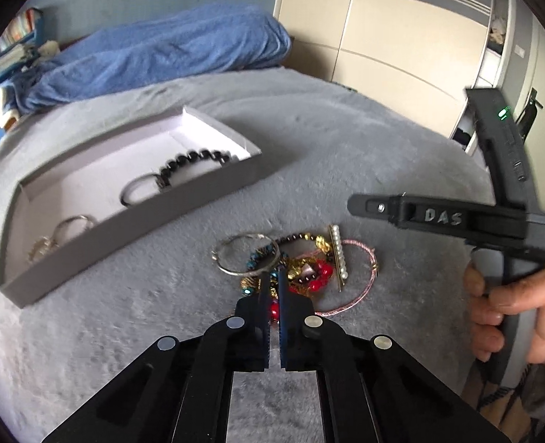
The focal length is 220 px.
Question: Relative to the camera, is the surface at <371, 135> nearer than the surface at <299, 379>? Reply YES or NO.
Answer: NO

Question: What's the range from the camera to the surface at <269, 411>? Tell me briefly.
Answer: That's 9.4 centimetres.

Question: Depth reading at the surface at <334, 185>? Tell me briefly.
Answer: The camera is 25.5 centimetres from the surface at <334, 185>.

